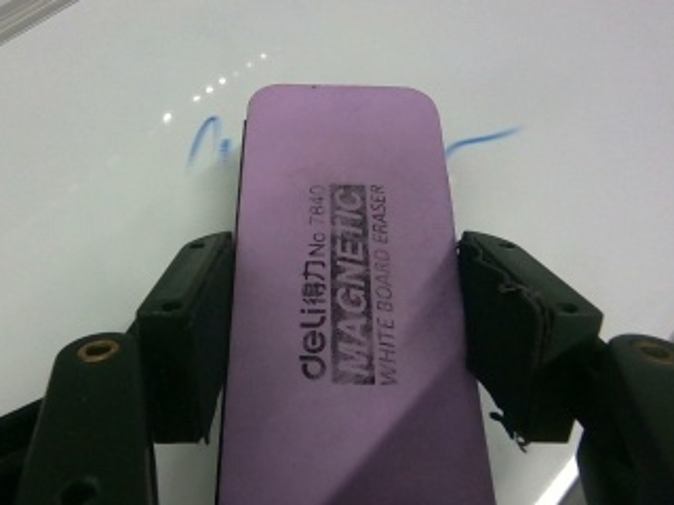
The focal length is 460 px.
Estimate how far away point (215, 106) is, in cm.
16.1
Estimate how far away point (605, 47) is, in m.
0.167
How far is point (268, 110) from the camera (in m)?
0.107
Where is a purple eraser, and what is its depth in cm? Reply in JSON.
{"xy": [354, 426], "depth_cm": 7.8}
